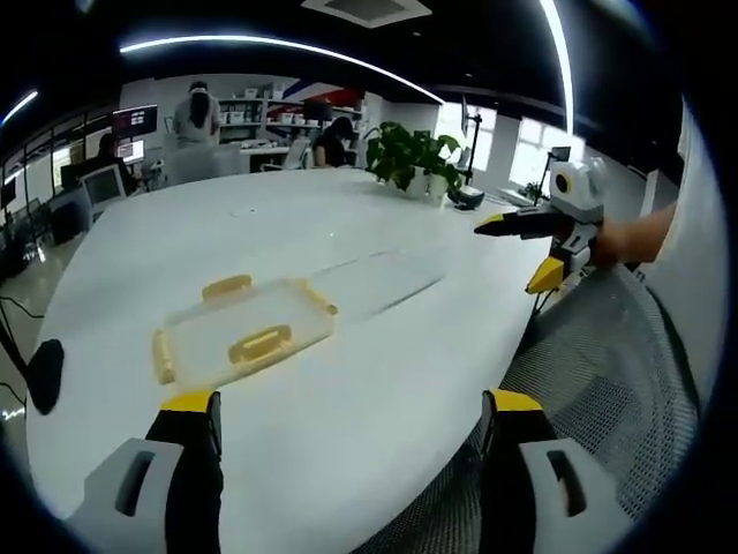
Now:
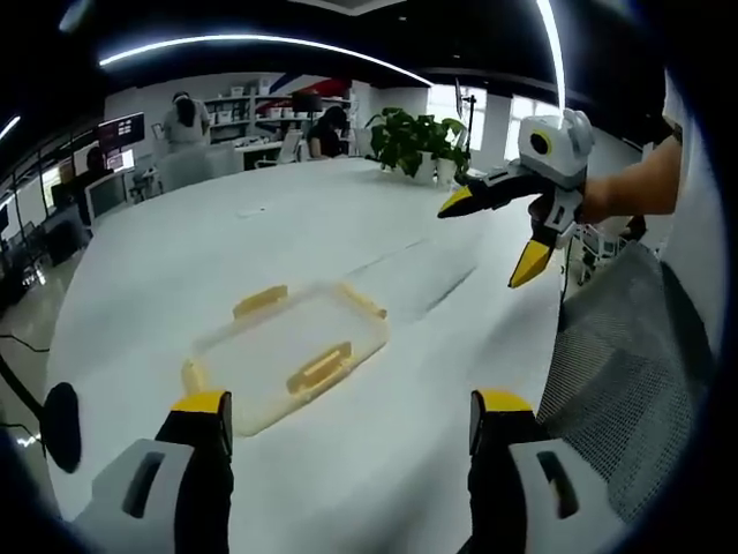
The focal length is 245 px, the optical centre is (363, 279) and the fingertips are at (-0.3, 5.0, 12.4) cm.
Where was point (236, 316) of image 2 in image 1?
[205, 298]
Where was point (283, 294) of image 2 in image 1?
[247, 283]
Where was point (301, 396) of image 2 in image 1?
[242, 367]
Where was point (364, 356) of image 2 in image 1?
[307, 343]
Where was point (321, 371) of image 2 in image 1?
[259, 346]
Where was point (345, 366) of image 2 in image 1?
[285, 348]
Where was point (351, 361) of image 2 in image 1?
[291, 345]
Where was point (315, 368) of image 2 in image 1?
[254, 343]
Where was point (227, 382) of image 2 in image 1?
[186, 351]
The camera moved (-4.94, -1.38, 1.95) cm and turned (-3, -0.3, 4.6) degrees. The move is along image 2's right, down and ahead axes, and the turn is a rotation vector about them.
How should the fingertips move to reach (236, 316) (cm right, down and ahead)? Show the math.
In image 1: (205, 298)
Lens distortion: too large to triangulate
Estimated depth ≈ 20.9 cm
Right of the camera ≈ -12.0 cm
Down from the camera ≈ 3.5 cm
Offset = (right, down, depth) − fingertips = (-12.0, 3.5, 20.9) − (-0.3, 5.0, 12.4) = (-11.7, -1.5, 8.5) cm
Would closing now pinch that exact spot? no
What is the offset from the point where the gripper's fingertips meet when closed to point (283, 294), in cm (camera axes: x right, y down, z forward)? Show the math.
In image 1: (247, 283)
Lens distortion: too large to triangulate
Estimated depth ≈ 24.1 cm
Right of the camera ≈ -8.2 cm
Down from the camera ≈ 1.5 cm
Offset = (right, down, depth) − fingertips = (-8.2, 1.5, 24.1) − (-0.3, 5.0, 12.4) = (-7.9, -3.5, 11.7) cm
Would closing now pinch that exact spot? no
